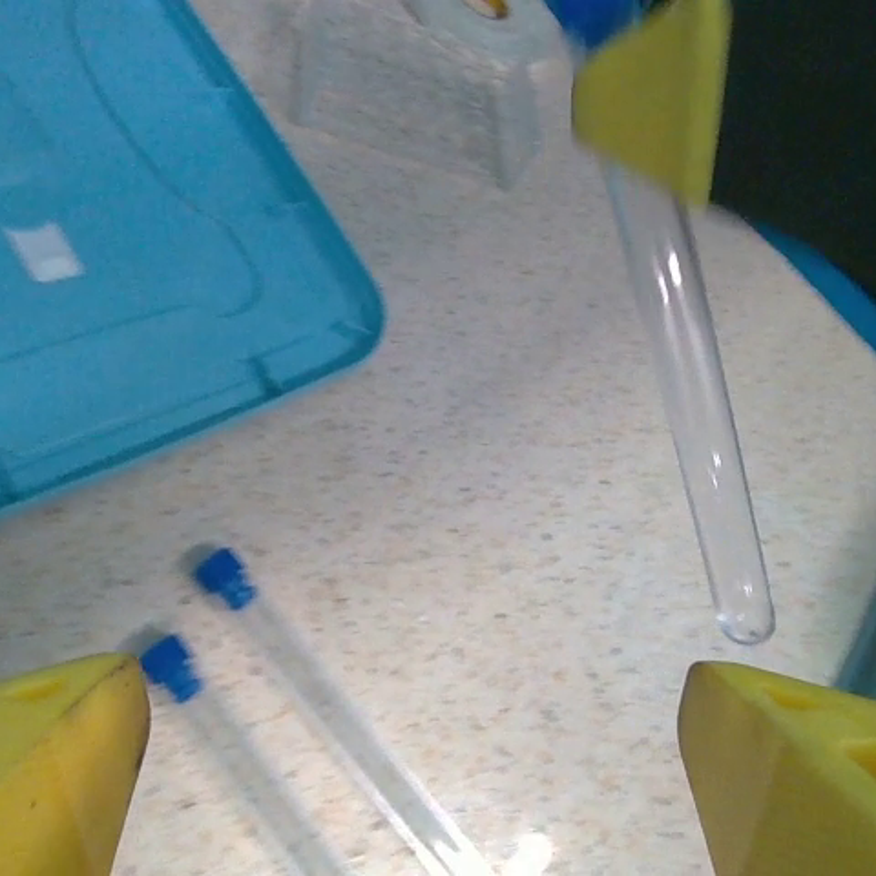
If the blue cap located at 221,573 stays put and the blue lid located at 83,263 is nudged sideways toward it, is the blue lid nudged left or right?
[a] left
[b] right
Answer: b
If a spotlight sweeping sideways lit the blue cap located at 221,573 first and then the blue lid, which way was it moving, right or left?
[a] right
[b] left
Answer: b
